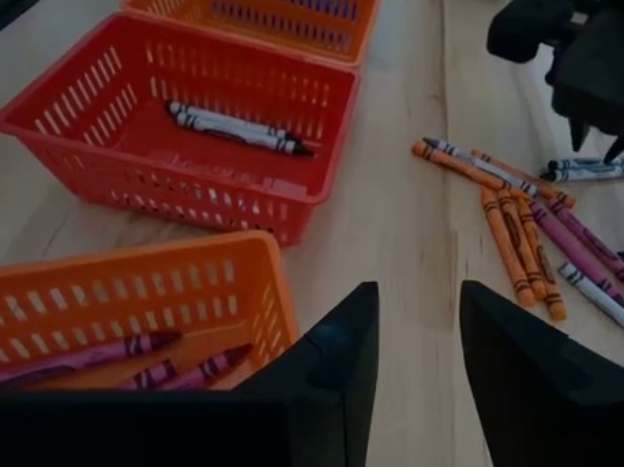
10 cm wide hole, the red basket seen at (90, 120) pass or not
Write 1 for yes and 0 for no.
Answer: 0
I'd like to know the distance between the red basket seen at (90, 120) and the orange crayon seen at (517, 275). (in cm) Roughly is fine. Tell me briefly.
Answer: Around 26 cm, point to point.
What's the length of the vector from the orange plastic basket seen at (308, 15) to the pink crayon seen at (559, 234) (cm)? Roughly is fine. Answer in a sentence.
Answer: They're about 26 cm apart.
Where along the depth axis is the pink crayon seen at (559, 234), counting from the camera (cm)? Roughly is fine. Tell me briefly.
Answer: About 30 cm.
